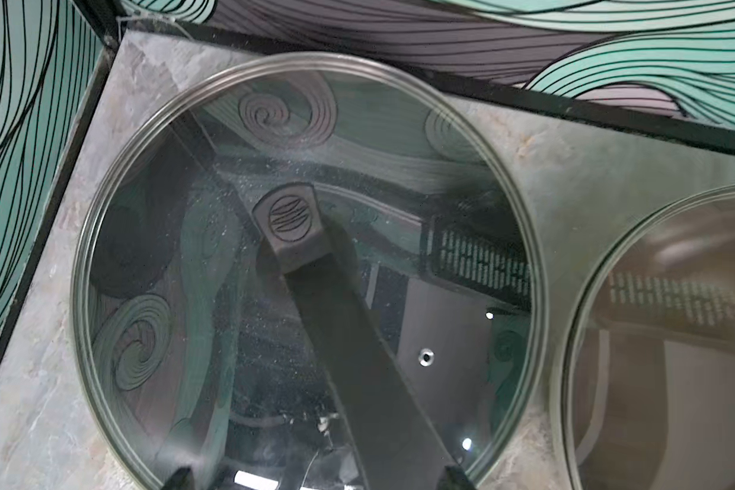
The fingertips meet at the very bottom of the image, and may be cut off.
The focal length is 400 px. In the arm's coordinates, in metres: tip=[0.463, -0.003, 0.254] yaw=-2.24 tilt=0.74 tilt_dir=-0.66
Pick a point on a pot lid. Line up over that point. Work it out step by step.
Pot lid: pixel (728, 416)
Spot straight below the gripper: (321, 403)
Error right in the picture: about 0.318 m
Error up in the picture: about -0.010 m
Picture right, in the arm's axes = (cos(yaw), sin(yaw)) = (cos(-2.24), sin(-2.24)) = (-0.620, -0.784)
Picture up, in the arm's axes = (-sin(yaw), cos(yaw)) = (0.784, -0.620)
Move = error right * picture right + error up * picture up = 0.318 * (-0.620, -0.784) + (-0.010) * (0.784, -0.620) = (-0.205, -0.243) m
Goal = tip + move = (0.463, -0.003) + (-0.205, -0.243) = (0.258, -0.246) m
Length of the move = sqrt((-0.205)^2 + (-0.243)^2) = 0.318 m
Lined up to begin with (within 0.02 m)? 0.318 >= 0.02, so no
